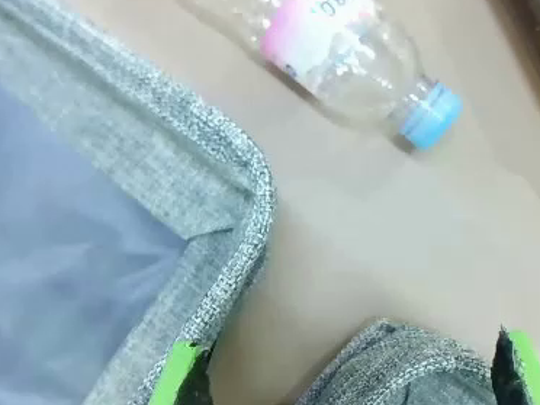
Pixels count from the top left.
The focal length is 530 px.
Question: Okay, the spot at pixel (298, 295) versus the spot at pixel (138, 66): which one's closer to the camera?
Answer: the spot at pixel (138, 66)

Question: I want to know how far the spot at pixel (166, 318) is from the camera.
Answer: approximately 23.7 centimeters

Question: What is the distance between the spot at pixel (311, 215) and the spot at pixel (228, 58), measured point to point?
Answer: approximately 9.4 centimeters

